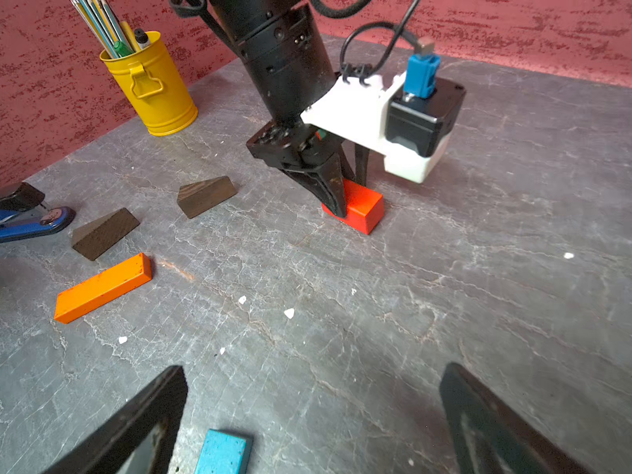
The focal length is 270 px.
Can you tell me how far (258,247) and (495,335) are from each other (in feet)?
0.718

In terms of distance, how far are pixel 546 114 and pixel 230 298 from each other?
424 mm

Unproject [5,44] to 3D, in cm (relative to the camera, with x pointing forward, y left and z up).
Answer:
(40.2, 49.5, 28.4)

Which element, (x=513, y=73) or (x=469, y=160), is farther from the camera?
(x=513, y=73)

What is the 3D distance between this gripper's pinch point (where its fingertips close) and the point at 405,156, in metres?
0.128

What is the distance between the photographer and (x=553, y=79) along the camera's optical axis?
0.370m

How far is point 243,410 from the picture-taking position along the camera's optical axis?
0.653 feet

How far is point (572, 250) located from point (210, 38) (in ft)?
2.455

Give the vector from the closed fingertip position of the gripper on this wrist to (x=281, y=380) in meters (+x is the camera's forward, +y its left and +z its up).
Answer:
(0.111, 0.025, -0.054)

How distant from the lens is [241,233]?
11.70 inches

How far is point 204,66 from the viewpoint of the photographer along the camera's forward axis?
2.063 feet

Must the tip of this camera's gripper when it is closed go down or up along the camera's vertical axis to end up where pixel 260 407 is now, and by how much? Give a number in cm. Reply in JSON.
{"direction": "down", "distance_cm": 6.9}

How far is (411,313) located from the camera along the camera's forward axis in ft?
0.730

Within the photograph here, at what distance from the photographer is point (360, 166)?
0.253 meters

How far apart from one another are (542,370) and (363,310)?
125 mm

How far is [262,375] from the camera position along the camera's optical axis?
0.692 feet

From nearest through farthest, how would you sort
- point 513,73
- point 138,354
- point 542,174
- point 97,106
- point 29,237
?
point 138,354 < point 542,174 < point 29,237 < point 513,73 < point 97,106

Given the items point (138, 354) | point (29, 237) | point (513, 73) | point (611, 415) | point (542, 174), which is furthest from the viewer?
point (513, 73)

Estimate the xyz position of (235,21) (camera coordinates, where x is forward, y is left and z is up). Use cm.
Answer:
(16.1, 5.0, 12.4)

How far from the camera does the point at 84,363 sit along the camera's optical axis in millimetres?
237

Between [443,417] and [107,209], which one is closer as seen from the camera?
[443,417]

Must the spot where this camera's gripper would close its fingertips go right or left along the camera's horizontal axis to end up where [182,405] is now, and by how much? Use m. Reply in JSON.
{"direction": "left", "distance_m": 0.045}

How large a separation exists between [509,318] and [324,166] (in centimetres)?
17.9

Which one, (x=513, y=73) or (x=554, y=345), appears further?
(x=513, y=73)

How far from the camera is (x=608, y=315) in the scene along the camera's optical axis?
0.201 m

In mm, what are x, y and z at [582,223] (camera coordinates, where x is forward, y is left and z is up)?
(245, -239, 11)

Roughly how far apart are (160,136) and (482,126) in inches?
19.31
